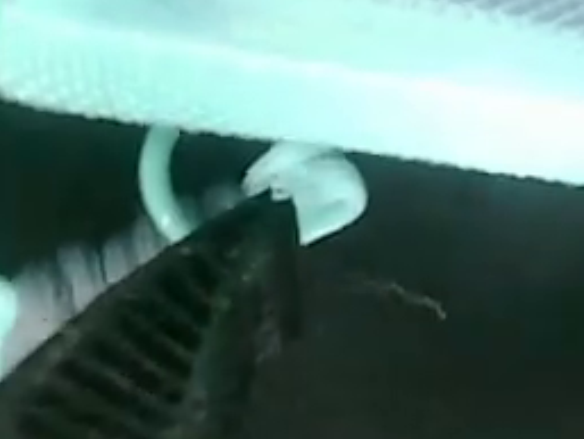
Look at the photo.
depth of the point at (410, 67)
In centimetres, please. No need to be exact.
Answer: About 12 centimetres
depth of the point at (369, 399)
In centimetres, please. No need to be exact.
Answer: About 16 centimetres
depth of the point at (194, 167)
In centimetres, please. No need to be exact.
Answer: About 14 centimetres
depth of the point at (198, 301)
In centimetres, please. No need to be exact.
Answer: About 11 centimetres
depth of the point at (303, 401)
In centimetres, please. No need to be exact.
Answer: About 16 centimetres
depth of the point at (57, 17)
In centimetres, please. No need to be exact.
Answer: About 11 centimetres
